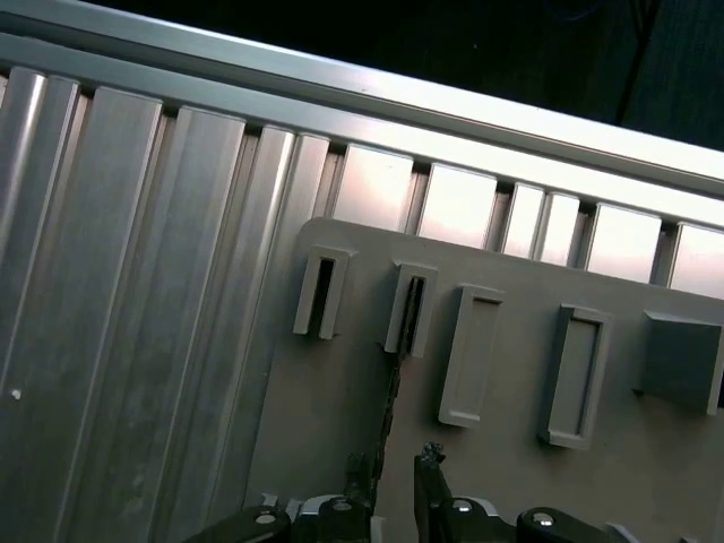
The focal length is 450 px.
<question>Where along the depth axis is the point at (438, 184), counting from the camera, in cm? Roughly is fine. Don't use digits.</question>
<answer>twenty-one centimetres</answer>
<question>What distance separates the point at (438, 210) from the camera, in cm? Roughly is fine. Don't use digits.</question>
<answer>twenty-one centimetres</answer>
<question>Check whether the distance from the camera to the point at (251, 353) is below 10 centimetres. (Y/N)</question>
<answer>N</answer>
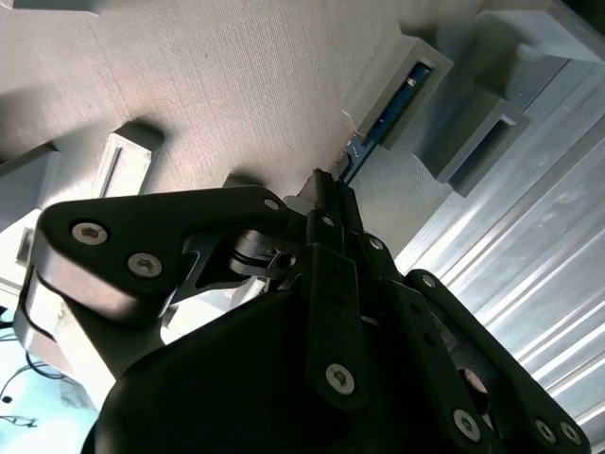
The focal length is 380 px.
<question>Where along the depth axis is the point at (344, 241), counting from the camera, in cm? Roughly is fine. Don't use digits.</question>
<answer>thirteen centimetres</answer>
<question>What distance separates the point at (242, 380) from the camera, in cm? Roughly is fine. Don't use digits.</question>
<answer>six centimetres</answer>
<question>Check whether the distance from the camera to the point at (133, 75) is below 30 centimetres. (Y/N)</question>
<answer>Y</answer>
